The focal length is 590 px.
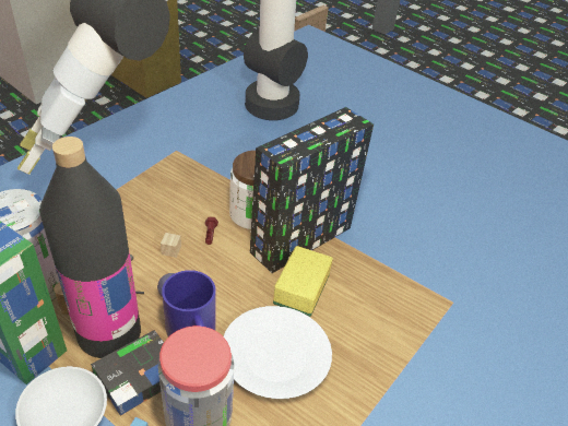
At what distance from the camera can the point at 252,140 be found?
3.723 feet

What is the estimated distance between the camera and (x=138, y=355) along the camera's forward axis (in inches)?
28.61

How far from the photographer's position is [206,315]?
0.741m

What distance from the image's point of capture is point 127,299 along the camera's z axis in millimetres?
704

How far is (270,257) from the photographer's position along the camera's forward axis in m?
0.868

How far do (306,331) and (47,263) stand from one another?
14.24 inches

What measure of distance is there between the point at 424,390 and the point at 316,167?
320 millimetres

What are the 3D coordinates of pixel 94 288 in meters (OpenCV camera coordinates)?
(-0.217, 0.087, 0.654)

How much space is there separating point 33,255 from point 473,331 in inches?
23.24

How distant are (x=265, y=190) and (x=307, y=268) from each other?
0.429 ft

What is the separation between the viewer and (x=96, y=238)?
608 mm

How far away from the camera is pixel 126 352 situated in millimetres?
728

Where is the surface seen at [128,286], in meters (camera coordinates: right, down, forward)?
(-0.189, 0.090, 0.696)

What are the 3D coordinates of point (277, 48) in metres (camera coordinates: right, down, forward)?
(-0.013, -0.299, 1.104)

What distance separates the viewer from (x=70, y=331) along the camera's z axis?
775 mm

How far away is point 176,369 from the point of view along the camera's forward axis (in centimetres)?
59.6
